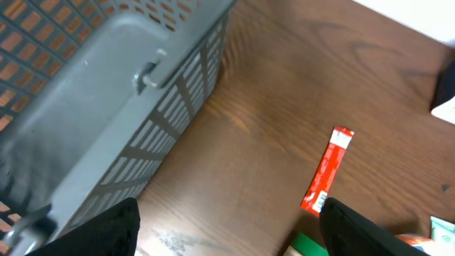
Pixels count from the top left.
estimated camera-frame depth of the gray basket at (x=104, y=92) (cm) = 39
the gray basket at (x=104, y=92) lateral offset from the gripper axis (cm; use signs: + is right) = -21
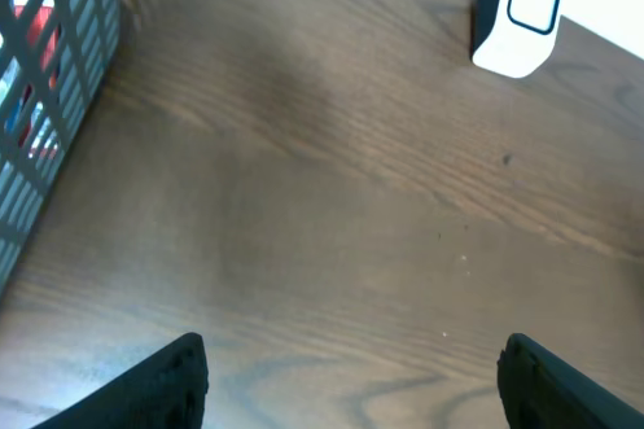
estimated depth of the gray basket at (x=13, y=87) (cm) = 18
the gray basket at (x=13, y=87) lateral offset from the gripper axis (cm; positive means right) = -15
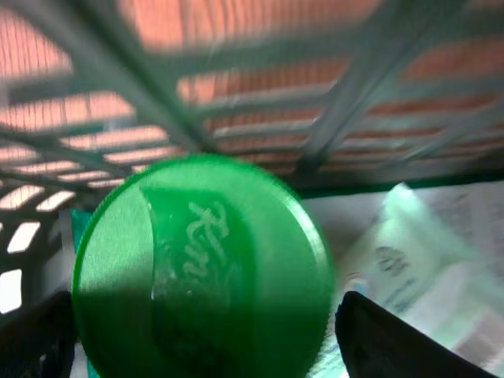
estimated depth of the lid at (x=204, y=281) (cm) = 8
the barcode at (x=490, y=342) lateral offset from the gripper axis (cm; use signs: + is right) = 11
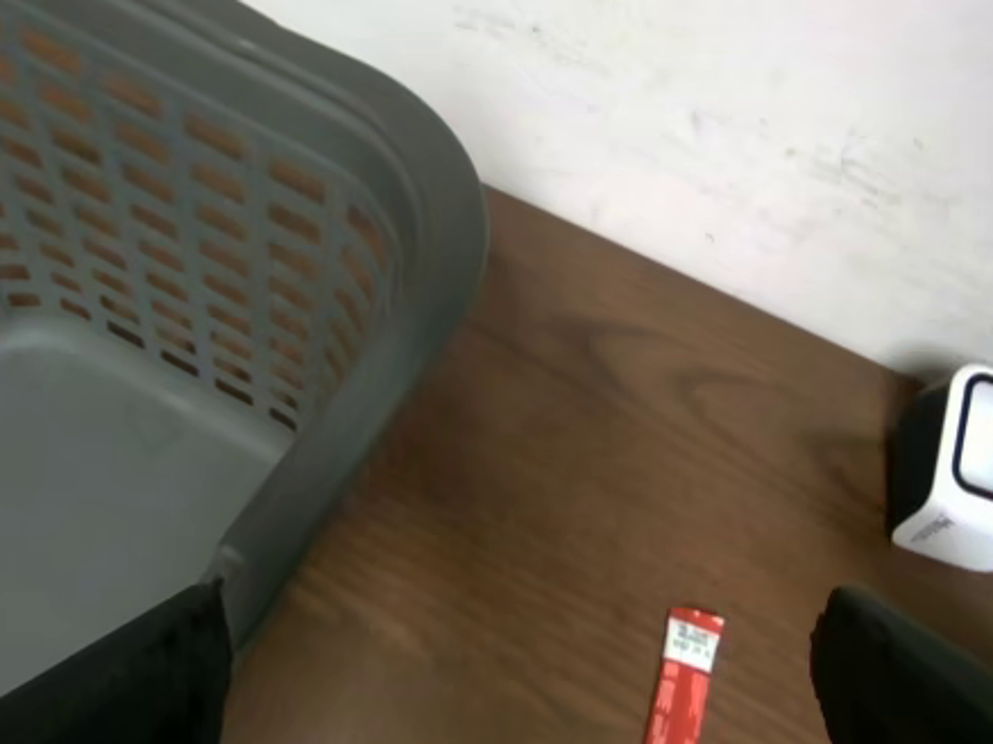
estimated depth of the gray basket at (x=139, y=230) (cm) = 33
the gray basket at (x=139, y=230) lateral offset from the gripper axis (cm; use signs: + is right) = -17
